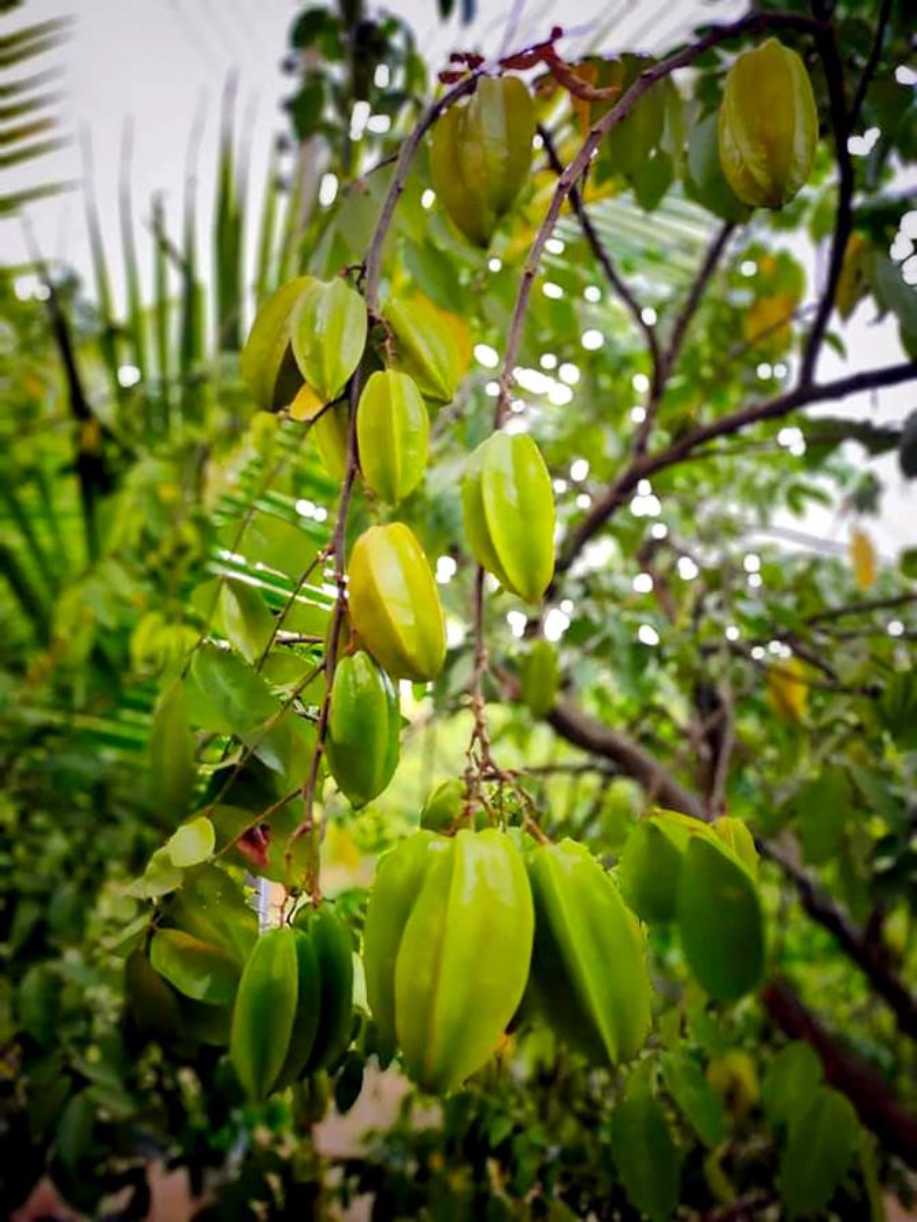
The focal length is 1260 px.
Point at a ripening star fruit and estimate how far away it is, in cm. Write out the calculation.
Position in the image: (446, 950)
Edges: (433, 1092), (463, 829)
Size in pixels = √((463 − 433)² + (1092 − 829)²) = 265 px
Real size ≈ 10.1 cm
Distance from the camera = focal length × real size / size in pixels = 1260 × 10.1 / 265 = 48.0 cm
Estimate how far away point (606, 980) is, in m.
0.494
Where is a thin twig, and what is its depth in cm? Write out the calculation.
Position in the image: (353, 470)
Edges: (312, 901), (463, 80)
Size in pixels = √((463 − 312)² + (901 − 80)²) = 835 px
Real size ≈ 41.7 cm
Distance from the camera = focal length × real size / size in pixels = 1260 × 41.7 / 835 = 62.9 cm
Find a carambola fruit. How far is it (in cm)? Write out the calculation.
Position in the image: (511, 513)
Edges: (497, 433), (526, 601)
Size in pixels = √((526 − 497)² + (601 − 433)²) = 170 px
Real size ≈ 7.8 cm
Distance from the camera = focal length × real size / size in pixels = 1260 × 7.8 / 170 = 57.8 cm
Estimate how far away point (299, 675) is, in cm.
63.6
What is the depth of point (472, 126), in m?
0.698
